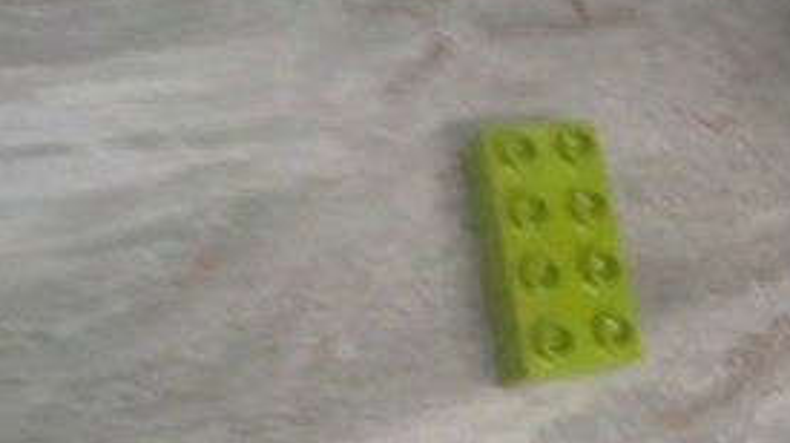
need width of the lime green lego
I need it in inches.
1.3 inches
